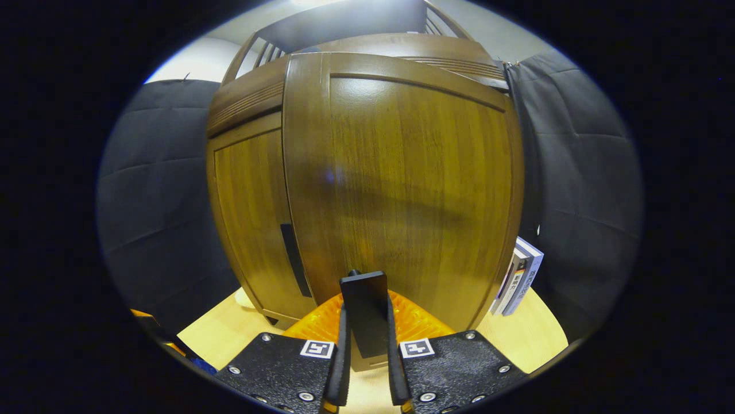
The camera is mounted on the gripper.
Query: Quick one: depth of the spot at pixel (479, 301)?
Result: About 231 mm.
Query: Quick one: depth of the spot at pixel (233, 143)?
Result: About 234 mm.
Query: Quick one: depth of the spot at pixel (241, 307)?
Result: About 480 mm.
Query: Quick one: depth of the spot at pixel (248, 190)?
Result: About 253 mm.
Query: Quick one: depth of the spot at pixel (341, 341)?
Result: About 72 mm.
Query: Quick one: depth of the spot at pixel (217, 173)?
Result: About 257 mm.
